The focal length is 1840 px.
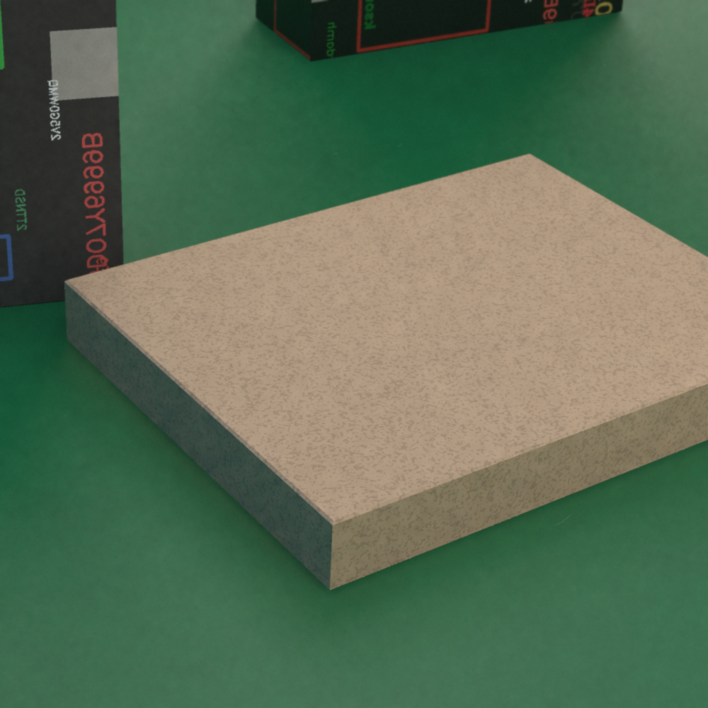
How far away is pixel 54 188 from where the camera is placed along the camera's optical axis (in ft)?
2.03

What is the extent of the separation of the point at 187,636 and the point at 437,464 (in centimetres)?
8.7

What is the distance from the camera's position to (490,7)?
87.0 centimetres

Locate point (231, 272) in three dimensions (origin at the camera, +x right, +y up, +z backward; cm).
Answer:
(-4.1, 2.7, -61.5)

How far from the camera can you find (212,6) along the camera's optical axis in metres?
0.89

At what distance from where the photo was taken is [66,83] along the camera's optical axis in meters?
0.60

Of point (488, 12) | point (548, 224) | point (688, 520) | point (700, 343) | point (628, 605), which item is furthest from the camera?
point (488, 12)

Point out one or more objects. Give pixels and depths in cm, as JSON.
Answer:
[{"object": "box", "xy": [413, 358], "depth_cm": 57.2}]

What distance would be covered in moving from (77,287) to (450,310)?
0.400ft

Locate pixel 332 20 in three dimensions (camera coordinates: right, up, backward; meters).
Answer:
(-0.010, 0.150, -0.832)

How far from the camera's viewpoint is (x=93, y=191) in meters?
0.62

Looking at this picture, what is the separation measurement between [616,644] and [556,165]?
0.30 meters

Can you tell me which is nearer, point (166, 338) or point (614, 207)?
point (166, 338)

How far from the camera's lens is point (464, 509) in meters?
0.53

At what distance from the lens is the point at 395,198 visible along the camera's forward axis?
66.8 cm

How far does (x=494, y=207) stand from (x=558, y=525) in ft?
0.53

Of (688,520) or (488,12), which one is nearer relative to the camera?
(688,520)

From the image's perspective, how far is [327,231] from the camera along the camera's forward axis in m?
0.64
